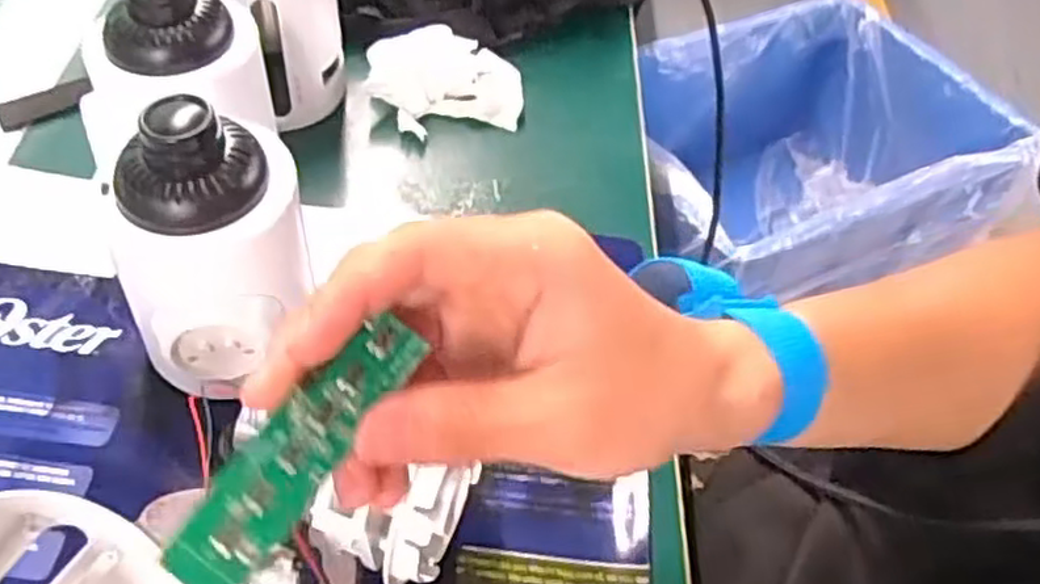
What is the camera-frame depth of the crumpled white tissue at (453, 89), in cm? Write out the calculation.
Opposite edges: (362, 84), (522, 84)
True size parallel to the image plane ≈ 9.2 cm
Size in pixels = 522 - 362 = 160 px
Focal length ≈ 860 px
Depth = focal length * true size / size in pixels = 860 * 9.2 / 160 = 49.4 cm
